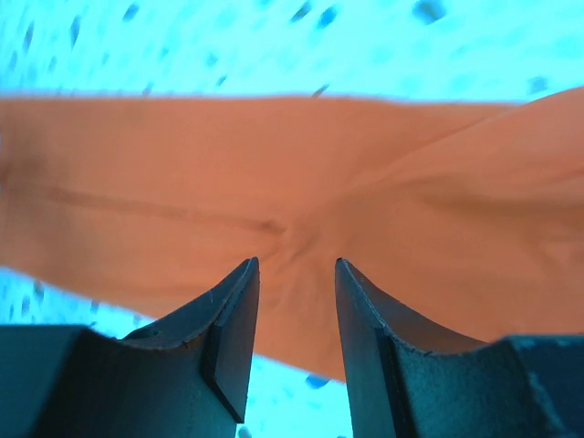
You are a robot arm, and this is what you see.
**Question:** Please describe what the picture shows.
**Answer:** The picture shows a wrinkled orange cloth lying on a light blue surface with darker spots, viewed from behind two dark gripper fingers.

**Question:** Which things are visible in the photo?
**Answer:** An orange cloth, a pale blue speckled surface beneath it, and two dark gripper fingers are visible.

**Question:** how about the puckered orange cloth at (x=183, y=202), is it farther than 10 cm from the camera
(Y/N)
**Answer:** Y.

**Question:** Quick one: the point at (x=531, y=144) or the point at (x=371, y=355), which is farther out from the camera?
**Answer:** The point at (x=531, y=144).

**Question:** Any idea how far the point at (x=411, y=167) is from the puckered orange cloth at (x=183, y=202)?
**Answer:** 19.9 cm.

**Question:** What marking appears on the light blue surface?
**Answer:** Scattered darker blue spots

